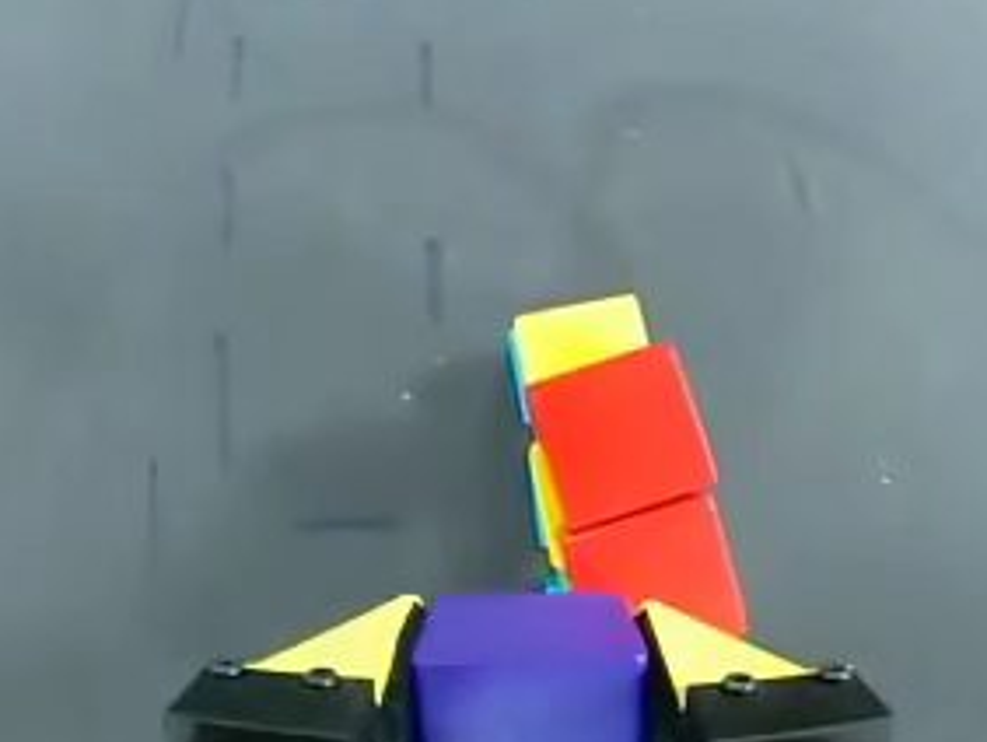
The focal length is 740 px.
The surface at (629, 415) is 0.12 meters above the work surface.
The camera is 0.26 meters above the work surface.
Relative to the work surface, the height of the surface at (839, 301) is 0.00 meters.
